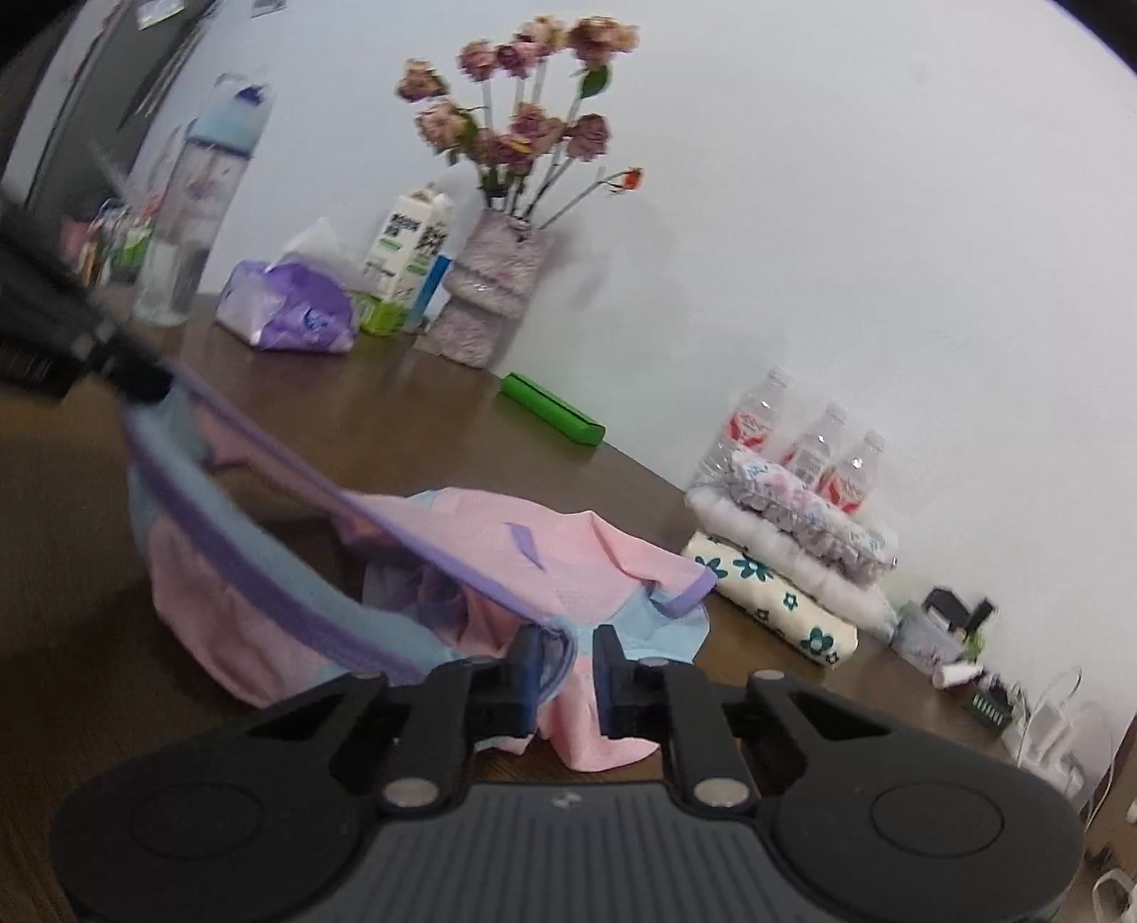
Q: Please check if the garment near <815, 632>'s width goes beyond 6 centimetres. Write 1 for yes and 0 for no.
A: 0
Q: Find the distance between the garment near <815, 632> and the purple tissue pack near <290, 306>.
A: 57 centimetres
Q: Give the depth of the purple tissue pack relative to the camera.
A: 44 centimetres
